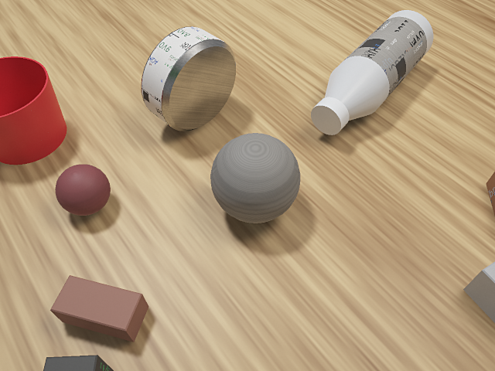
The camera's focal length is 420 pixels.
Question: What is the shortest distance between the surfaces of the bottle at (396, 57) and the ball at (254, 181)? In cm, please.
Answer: 5.7

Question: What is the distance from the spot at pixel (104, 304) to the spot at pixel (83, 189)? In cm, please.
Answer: 8.8

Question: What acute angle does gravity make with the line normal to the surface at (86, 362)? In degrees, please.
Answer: 0

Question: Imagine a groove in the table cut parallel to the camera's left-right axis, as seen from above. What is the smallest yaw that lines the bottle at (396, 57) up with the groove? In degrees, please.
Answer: 52

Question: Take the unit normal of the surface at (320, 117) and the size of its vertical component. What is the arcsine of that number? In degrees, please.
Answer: 0

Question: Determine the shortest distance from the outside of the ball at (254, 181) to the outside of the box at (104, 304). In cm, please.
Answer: 8.0

